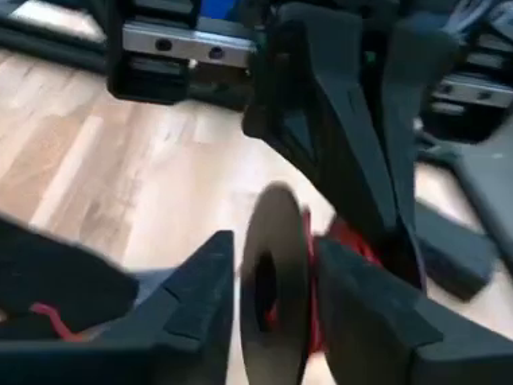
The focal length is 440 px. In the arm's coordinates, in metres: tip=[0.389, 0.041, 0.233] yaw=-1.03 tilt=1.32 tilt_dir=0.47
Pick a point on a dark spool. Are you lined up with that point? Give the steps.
Dark spool: at (275, 296)
Going straight down, the gripper lands at: (242, 326)
Offset right in the image ≈ 0.005 m
Offset up in the image ≈ 0.001 m
Image right, in the arm's axes = (cos(yaw), sin(yaw)) = (cos(-1.03), sin(-1.03)) = (0.515, -0.857)
Image up, in the arm's axes = (-sin(yaw), cos(yaw)) = (0.857, 0.515)
Move = offset right × image right + offset up × image up = 0.005 × (0.515, -0.857) + 0.001 × (0.857, 0.515) = (0.003, -0.004) m
Target = tip + move = (0.389, 0.041) + (0.003, -0.004) = (0.392, 0.037) m
Length of the move = √(0.003² + (-0.004)²) = 0.005 m
Lined up (within 0.02 m)? 0.005 < 0.02, so yes
